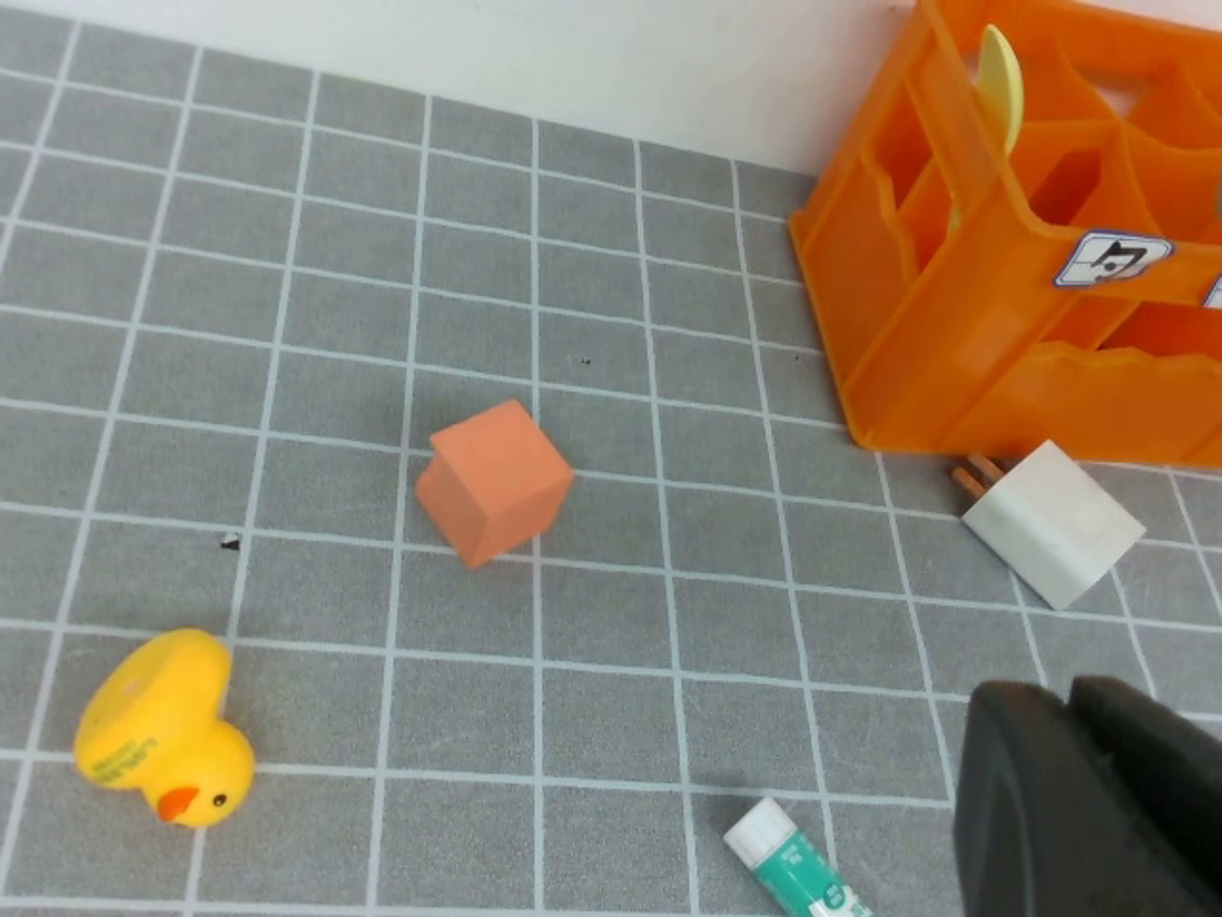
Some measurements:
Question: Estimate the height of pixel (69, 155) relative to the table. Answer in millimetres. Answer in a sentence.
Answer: It's 0 millimeters up.

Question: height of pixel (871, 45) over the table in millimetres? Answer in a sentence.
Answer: It's 74 millimeters up.

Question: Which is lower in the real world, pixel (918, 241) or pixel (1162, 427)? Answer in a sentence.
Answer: Pixel (1162, 427) is lower.

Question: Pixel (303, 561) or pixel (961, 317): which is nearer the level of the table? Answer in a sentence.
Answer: It's pixel (303, 561).

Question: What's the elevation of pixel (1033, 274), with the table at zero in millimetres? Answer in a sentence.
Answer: It's 115 millimeters up.

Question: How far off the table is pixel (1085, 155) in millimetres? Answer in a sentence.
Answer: Its height is 116 millimeters.

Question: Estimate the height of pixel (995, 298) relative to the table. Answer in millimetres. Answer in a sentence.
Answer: It's 99 millimeters up.

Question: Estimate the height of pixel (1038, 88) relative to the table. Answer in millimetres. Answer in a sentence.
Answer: It's 105 millimeters up.

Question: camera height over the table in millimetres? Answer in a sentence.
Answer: It's 349 millimeters up.

